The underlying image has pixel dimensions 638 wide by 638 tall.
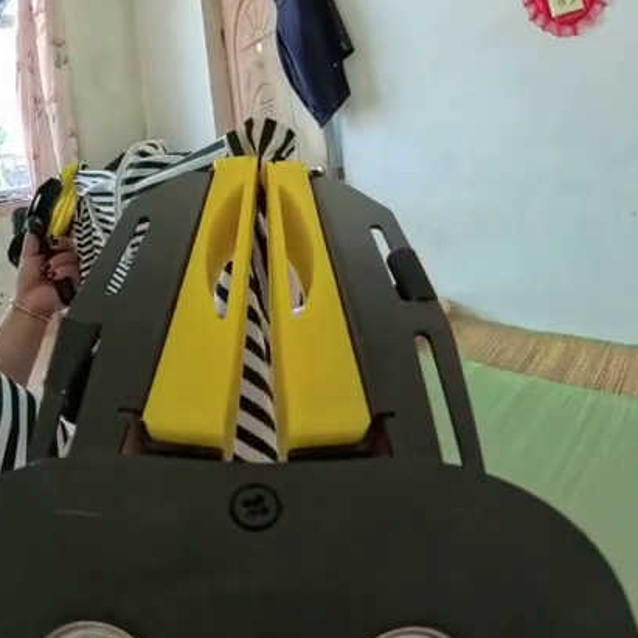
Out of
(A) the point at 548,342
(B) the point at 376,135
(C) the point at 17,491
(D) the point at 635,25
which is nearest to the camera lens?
(C) the point at 17,491

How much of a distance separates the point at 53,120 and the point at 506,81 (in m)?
3.426

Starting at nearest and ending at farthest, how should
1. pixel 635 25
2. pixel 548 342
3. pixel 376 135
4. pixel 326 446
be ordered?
pixel 326 446 < pixel 635 25 < pixel 548 342 < pixel 376 135

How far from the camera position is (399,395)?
74 mm

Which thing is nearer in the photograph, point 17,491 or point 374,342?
point 17,491

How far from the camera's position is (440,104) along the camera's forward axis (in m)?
1.583

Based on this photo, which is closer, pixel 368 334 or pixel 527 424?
pixel 368 334

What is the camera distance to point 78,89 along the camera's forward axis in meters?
3.005

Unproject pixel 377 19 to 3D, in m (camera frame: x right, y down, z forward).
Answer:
(0.304, -1.274, 1.589)

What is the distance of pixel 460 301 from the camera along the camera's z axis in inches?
73.83

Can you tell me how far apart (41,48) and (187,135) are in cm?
158.2

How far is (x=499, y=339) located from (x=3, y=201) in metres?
3.640

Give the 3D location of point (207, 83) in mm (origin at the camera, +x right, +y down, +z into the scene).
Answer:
(-772, -1617, 2639)

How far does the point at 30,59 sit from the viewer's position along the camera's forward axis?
262.8cm

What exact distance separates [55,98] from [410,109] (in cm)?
301.2

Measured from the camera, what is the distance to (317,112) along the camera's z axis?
1.892 meters

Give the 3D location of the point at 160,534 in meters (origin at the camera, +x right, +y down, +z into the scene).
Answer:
(-0.018, 0.028, 0.051)

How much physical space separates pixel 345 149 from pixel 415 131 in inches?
16.91

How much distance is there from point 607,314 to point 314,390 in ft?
5.630

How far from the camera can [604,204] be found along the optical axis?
1305 millimetres

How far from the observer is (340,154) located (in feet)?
6.755

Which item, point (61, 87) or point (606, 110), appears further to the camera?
point (61, 87)

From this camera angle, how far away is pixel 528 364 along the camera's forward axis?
1466mm
